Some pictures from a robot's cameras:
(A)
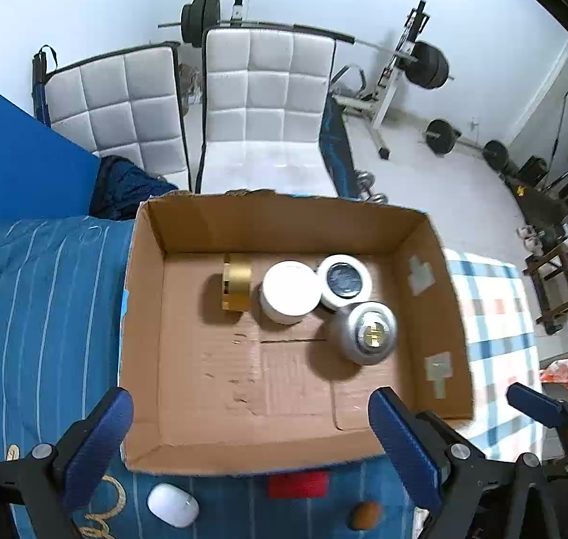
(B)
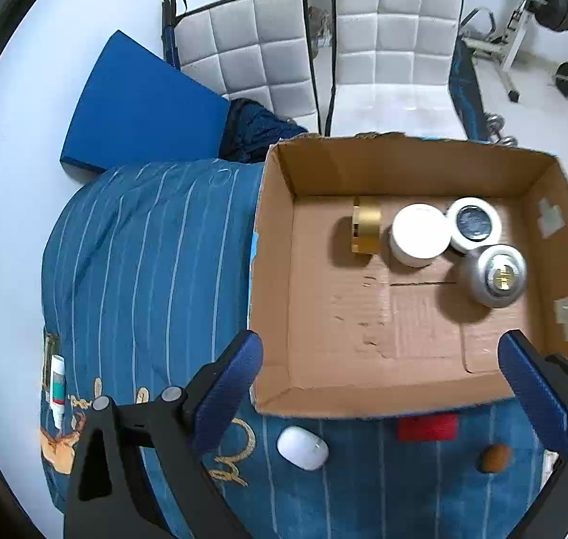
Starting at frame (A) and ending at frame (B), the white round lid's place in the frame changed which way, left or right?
Right.

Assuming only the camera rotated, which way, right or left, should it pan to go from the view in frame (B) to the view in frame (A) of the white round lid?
Right.

